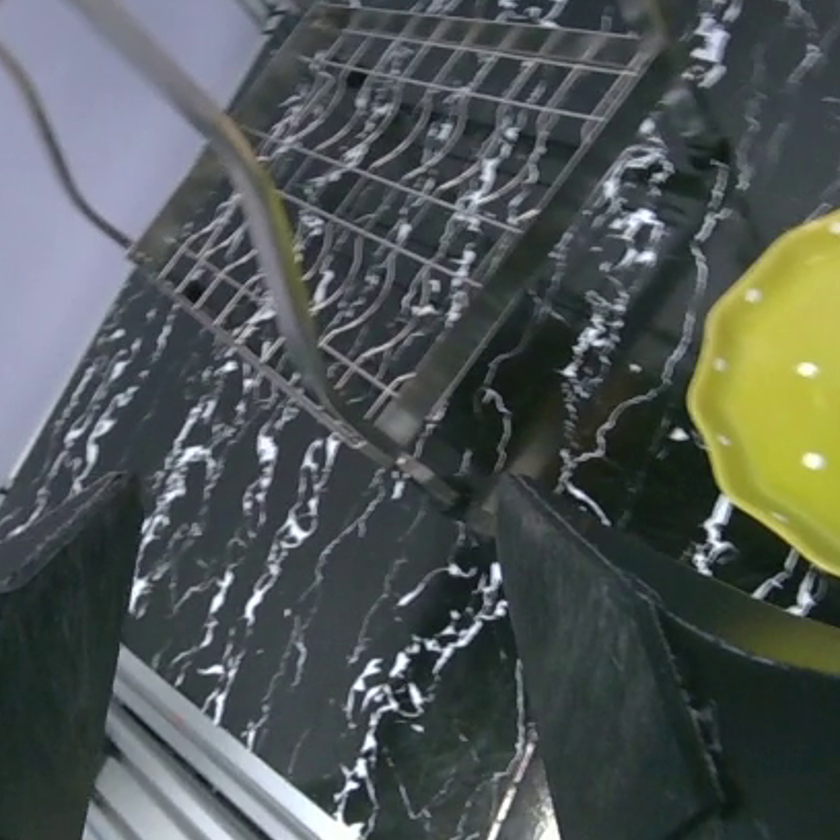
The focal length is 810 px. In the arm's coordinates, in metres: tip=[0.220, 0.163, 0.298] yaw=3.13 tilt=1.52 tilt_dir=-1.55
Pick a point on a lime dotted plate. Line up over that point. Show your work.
Lime dotted plate: pixel (832, 394)
Going straight down, the gripper lands at: (731, 759)
Gap right in the image ≈ 0.090 m
Gap up in the image ≈ 0.141 m
Image right, in the arm's axes = (cos(yaw), sin(yaw)) = (cos(3.13), sin(3.13)) = (-1.000, 0.012)
Image up, in the arm's axes = (-sin(yaw), cos(yaw)) = (-0.012, -1.000)
Move = gap right × image right + gap up × image up = 0.090 × (-1.000, 0.012) + 0.141 × (-0.012, -1.000) = (-0.092, -0.140) m
Goal = tip + move = (0.220, 0.163) + (-0.092, -0.140) = (0.128, 0.023) m
Length of the move = √((-0.092)² + (-0.140)²) = 0.168 m
Lined up to begin with (within 0.02 m)? 0.168 ≥ 0.02, so no
